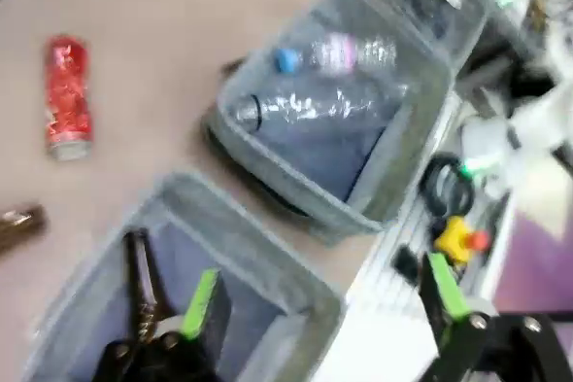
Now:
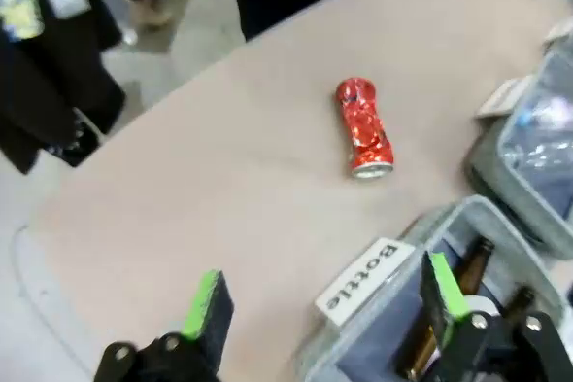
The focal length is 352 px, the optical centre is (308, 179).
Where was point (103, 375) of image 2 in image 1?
on the gripper
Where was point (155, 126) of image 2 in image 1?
out of view
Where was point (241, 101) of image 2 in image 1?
out of view
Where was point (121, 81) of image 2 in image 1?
out of view
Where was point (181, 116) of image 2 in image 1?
out of view
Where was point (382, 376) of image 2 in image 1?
out of view
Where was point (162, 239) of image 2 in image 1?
out of view
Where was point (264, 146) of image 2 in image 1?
out of view
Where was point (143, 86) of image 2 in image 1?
out of view
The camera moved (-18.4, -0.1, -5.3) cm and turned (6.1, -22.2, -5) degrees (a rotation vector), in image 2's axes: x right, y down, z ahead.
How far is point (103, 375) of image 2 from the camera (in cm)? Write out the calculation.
Match in image 1: it moves with the camera, so can't triangulate
Depth by eye ~ 7.8 cm
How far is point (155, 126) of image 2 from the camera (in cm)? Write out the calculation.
Match in image 1: out of view, so can't triangulate
Depth by eye ~ 41.8 cm
